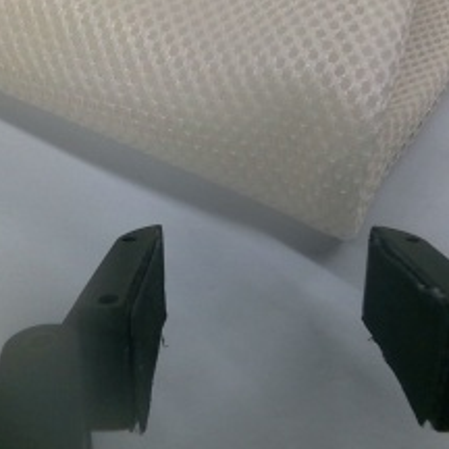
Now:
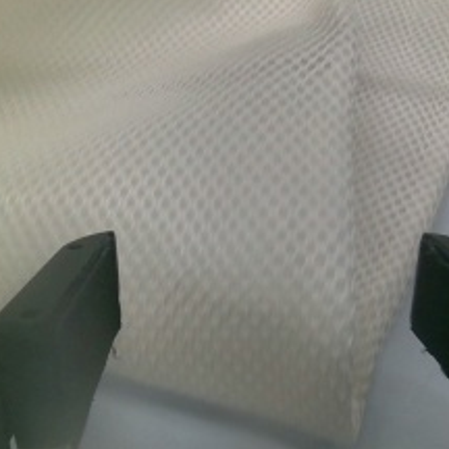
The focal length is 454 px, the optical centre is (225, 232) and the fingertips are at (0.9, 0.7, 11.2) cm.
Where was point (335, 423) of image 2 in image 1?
[340, 220]
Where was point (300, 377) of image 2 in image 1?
[316, 182]
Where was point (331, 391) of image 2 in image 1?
[342, 199]
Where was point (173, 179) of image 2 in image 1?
out of view
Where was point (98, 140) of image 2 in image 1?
out of view
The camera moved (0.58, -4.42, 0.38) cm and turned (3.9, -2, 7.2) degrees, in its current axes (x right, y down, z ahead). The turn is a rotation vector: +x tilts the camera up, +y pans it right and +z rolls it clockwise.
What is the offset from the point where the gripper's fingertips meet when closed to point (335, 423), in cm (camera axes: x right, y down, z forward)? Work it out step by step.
In image 1: (340, 220)
Lens distortion: small
With the camera's turn undone = (340, 220) rotated by (-3.9, 2, -7.2) degrees = (356, 235)
Parallax in y = 235 - 423 = -188 px
Pixels from centre = 235 - 232 = 3 px
Depth = (focal length * move down - pixels from centre * move ahead) / parallax = (454 * (-4.42) - 3 * 0.38) / (-188) = (-2006.68 - 1.14) / (-188) = -2007.82 / (-188) = 10.7 cm
Right of the camera = (x - centre x) * depth / focal length = (335 - 225) * 10.7 / 454 = 2.6 cm
Down from the camera = (y - centre y) * depth / focal length = (423 - 232) * 10.7 / 454 = 4.5 cm
Offset = (right, down, depth) - fingertips = (2.6, 4.5, 10.7) - (0.9, 0.7, 11.2) = (1.7, 3.8, -0.5) cm
Would closing now pinch that exact spot? no
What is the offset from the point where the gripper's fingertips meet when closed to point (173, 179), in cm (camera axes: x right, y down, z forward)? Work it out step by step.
In image 1: out of view, so can't triangulate
Depth by eye ≈ 11.8 cm
Right of the camera = (x - centre x) * depth / focal length = (173 - 225) * 11.8 / 454 = -1.4 cm
Down from the camera = (y - centre y) * depth / focal length = (179 - 232) * 11.8 / 454 = -1.4 cm
Offset = (right, down, depth) - fingertips = (-1.4, -1.4, 11.8) - (0.9, 0.7, 11.2) = (-2.3, -2.1, 0.6) cm
Would closing now pinch that exact spot? maybe
